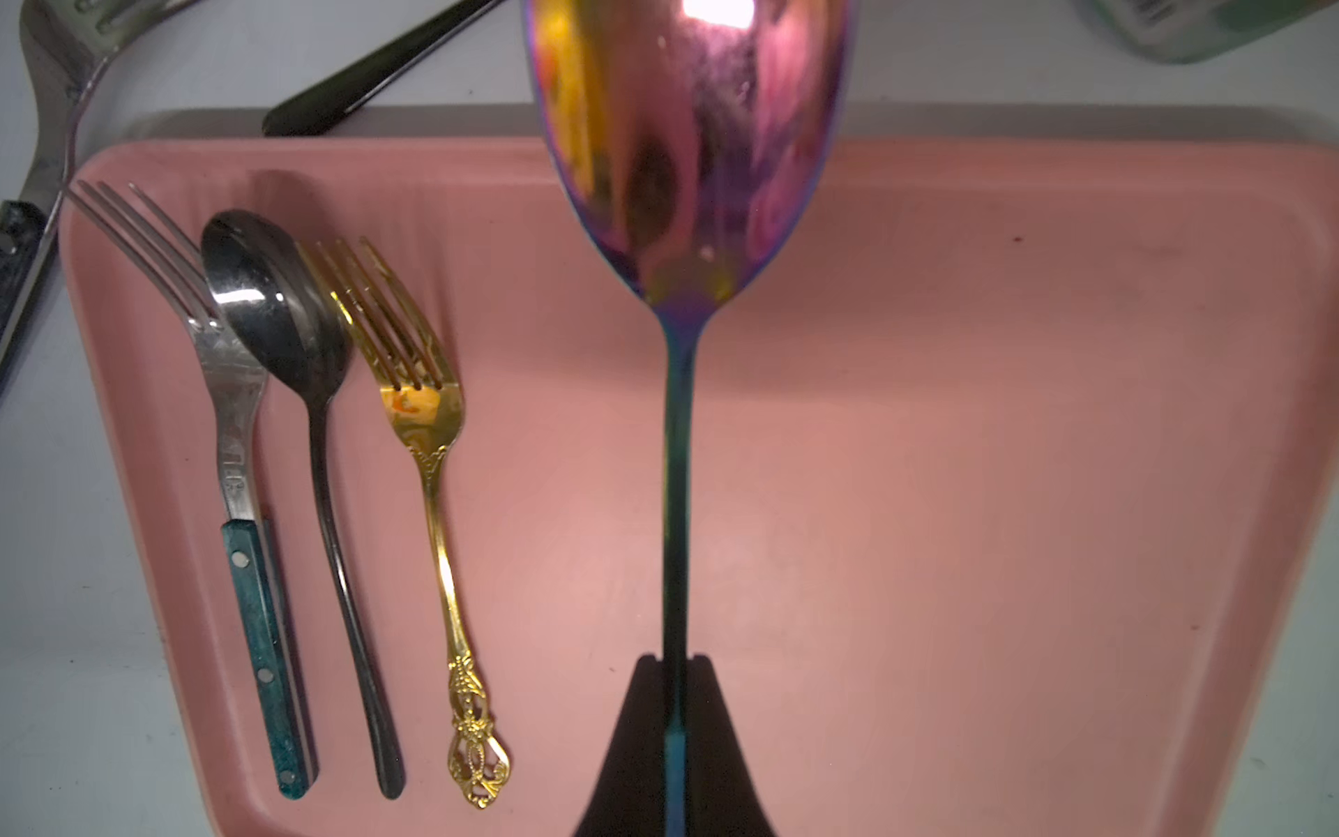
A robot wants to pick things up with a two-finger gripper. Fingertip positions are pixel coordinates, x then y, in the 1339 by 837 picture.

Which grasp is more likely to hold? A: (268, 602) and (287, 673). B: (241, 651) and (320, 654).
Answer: B

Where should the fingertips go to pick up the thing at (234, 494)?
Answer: [[235, 622], [315, 625]]

